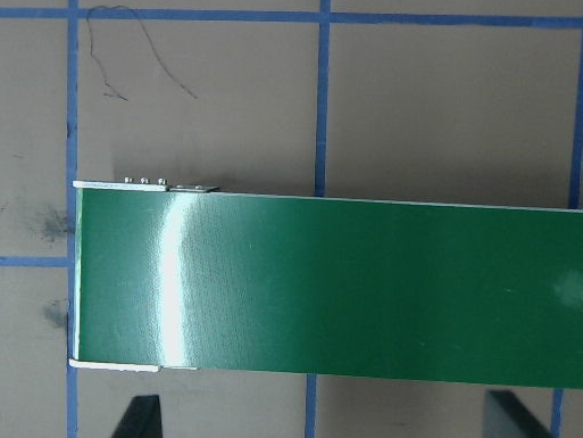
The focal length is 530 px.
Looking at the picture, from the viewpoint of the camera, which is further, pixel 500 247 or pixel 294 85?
pixel 294 85

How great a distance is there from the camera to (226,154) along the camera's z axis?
50.7cm

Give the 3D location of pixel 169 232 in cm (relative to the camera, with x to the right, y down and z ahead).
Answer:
(-10.3, 1.2, 44.4)

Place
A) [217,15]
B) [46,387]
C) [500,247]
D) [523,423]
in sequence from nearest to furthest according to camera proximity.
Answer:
1. [523,423]
2. [500,247]
3. [217,15]
4. [46,387]

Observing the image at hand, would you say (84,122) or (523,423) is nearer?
(523,423)

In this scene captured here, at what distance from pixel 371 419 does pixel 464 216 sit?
0.746ft

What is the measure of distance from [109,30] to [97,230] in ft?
0.652

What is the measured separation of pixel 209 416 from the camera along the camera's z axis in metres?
0.529

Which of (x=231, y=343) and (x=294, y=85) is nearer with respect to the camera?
(x=231, y=343)

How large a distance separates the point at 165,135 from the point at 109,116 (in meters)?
0.057

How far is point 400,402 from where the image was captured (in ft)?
1.720

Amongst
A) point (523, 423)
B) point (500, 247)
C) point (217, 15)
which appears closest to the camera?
point (523, 423)

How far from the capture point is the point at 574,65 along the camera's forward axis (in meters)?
0.495

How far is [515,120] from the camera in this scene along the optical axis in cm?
50.0

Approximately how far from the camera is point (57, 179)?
511mm

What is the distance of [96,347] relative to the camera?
45.1 cm

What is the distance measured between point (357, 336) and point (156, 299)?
17.4cm

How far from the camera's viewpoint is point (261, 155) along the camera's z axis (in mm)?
506

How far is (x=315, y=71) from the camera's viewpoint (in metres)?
0.499

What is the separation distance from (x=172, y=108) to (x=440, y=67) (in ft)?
0.848

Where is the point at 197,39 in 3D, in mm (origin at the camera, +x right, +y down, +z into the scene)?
(-90, -172, 498)

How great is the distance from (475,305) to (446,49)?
0.238 metres

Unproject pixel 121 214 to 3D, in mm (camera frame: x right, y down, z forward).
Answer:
(-145, -4, 443)
